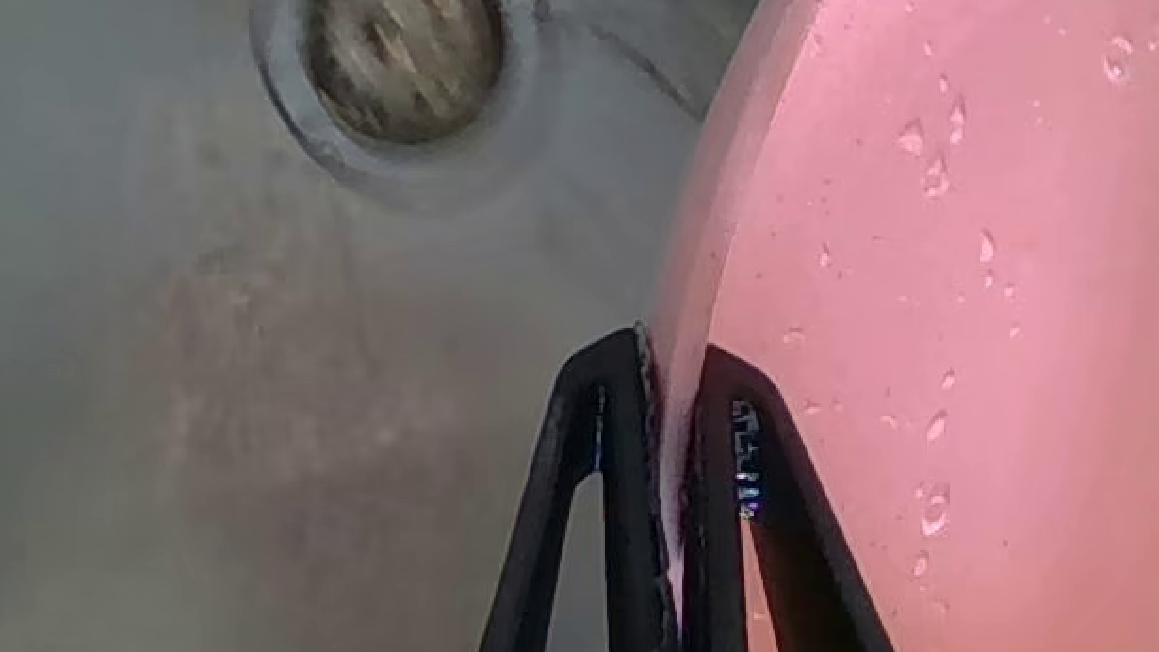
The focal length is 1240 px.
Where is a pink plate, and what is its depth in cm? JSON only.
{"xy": [1129, 360], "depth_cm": 19.3}
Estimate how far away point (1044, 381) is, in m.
0.184
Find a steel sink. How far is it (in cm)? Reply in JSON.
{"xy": [115, 360], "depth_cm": 44.1}
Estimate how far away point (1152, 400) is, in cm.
19.9
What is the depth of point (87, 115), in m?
0.438
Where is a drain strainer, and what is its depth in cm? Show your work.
Pixel: (406, 38)
Edges: (303, 33), (506, 42)
Apparent size = √((506 - 303)² + (42 - 33)²) = 203 px
Real size ≈ 8.3 cm
Depth = focal length × real size / apparent size = 1240 × 8.3 / 203 = 50.7 cm
